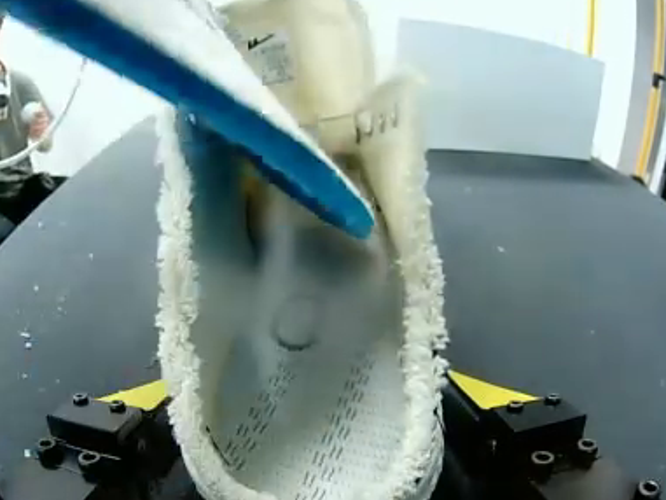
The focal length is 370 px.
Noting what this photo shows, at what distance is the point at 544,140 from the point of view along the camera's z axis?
382 mm

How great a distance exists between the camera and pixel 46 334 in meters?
0.139

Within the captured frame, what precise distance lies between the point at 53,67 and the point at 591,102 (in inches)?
71.48

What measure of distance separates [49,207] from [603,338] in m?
0.428

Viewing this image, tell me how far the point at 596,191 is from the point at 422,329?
347 millimetres

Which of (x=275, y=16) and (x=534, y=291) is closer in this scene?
(x=275, y=16)

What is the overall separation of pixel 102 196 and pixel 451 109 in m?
0.357

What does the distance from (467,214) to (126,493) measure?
252mm

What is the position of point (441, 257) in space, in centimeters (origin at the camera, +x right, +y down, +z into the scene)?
(6.1, 0.4, 20.4)

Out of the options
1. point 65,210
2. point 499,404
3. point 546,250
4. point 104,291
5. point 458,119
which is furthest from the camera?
point 458,119

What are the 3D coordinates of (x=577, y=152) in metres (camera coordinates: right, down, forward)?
(0.319, -0.125, 0.392)

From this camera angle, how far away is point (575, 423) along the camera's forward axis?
0.215 feet

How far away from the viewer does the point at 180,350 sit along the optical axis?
75 millimetres

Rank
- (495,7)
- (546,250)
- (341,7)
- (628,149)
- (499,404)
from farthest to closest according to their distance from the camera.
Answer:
(628,149), (495,7), (546,250), (341,7), (499,404)

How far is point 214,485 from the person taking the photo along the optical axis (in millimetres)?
62

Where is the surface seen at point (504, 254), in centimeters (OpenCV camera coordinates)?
(10.4, 0.3, 20.7)

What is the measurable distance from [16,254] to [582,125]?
603 mm

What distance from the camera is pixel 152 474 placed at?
0.074 m

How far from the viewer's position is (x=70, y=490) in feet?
0.159

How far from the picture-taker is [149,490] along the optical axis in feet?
0.232

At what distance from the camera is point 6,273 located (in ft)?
0.592

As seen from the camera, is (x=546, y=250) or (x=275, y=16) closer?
(x=275, y=16)
